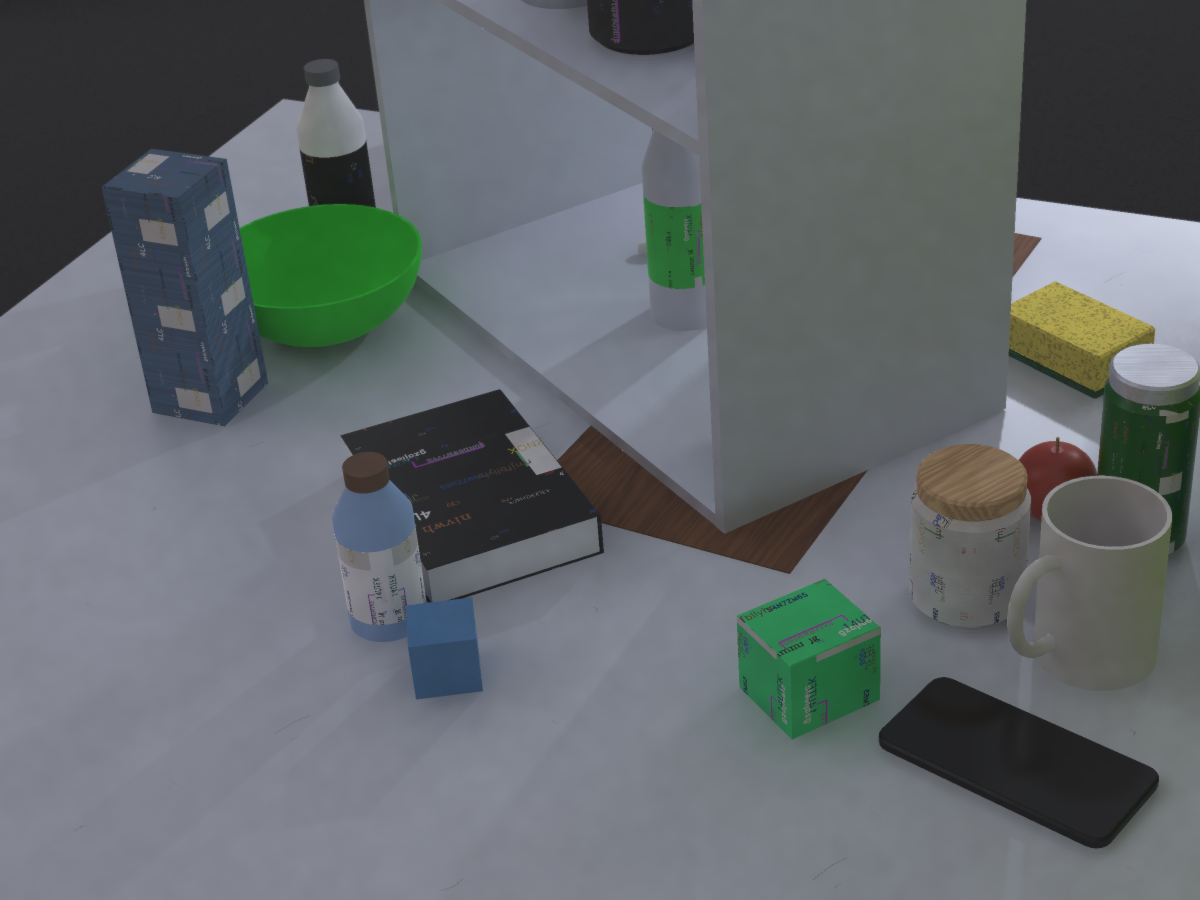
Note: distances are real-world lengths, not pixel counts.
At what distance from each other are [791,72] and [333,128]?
0.59m

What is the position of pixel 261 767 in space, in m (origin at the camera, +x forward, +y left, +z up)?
(1.318, 0.217, -0.203)

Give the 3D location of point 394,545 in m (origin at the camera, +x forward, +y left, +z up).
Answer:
(1.375, 0.137, -0.064)

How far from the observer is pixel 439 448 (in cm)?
154.9

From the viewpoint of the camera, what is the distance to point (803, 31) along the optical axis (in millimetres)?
1320

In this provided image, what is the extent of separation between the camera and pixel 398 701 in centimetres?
136.2

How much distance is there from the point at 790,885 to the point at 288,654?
403 mm

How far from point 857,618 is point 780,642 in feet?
0.18

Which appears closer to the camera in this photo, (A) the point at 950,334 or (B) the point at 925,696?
(B) the point at 925,696

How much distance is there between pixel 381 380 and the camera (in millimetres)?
1701

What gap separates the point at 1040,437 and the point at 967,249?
0.552 ft

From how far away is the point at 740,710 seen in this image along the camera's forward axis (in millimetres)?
1332

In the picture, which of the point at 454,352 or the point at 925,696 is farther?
the point at 454,352

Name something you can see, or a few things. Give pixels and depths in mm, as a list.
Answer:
- box (809, 658): 1277 mm

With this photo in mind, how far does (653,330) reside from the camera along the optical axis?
171.5 centimetres

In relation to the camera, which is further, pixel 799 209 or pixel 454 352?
pixel 454 352

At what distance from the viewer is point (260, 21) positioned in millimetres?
4671

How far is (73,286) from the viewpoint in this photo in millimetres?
1874
